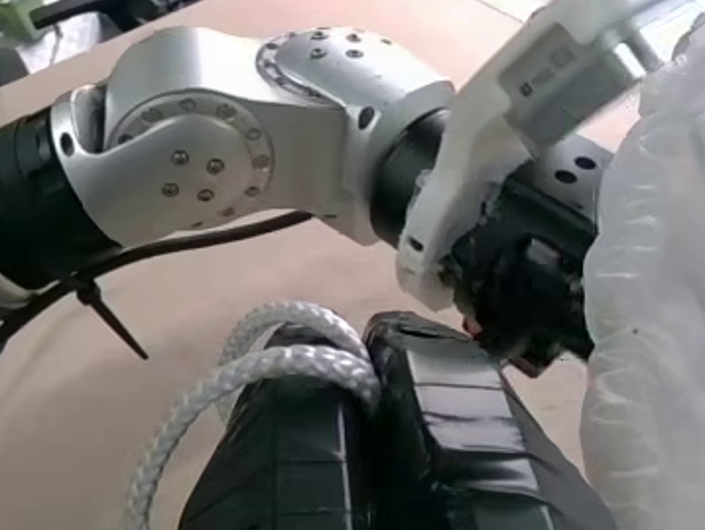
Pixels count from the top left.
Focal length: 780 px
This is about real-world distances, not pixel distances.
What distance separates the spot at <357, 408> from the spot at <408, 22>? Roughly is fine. 50 centimetres
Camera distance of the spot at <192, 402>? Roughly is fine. 8 centimetres
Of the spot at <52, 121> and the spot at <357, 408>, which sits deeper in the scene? The spot at <52, 121>
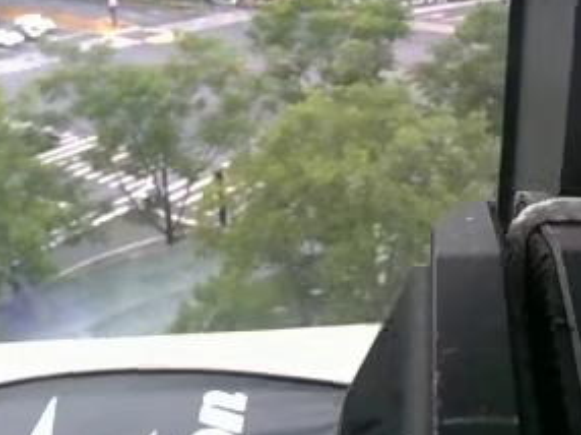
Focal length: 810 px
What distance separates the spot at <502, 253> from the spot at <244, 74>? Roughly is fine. 86 centimetres
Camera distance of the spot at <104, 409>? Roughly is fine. 39 centimetres
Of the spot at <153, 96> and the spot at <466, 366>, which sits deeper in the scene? The spot at <153, 96>
